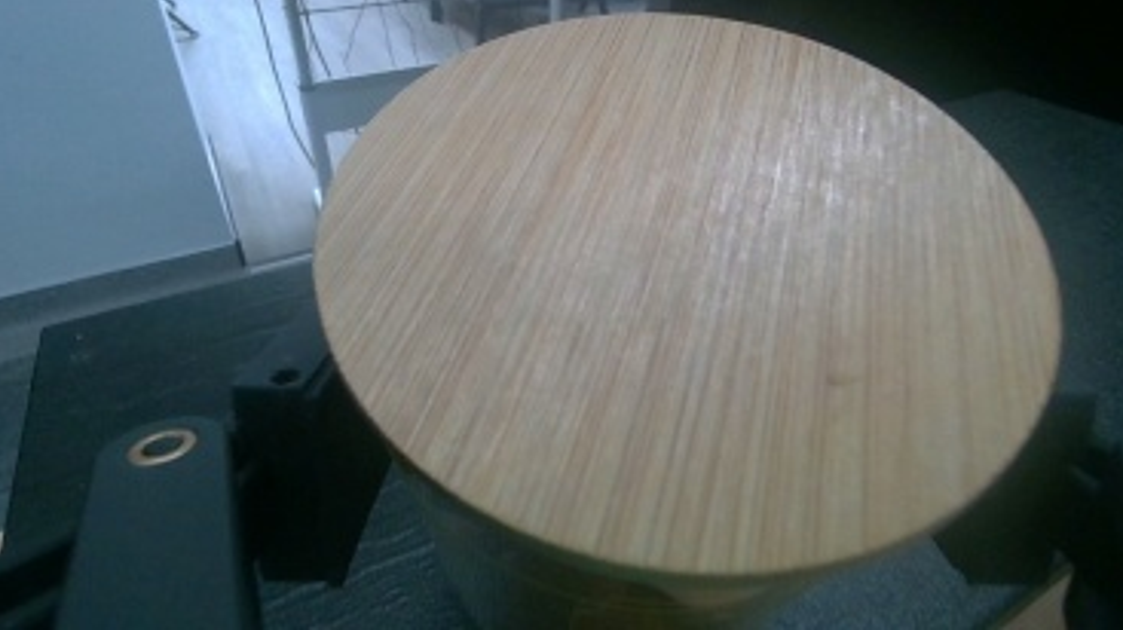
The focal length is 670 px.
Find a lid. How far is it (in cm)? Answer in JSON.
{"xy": [686, 295], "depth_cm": 7.1}
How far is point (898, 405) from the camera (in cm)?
6.3
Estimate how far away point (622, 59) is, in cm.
10.0
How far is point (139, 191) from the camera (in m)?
1.511
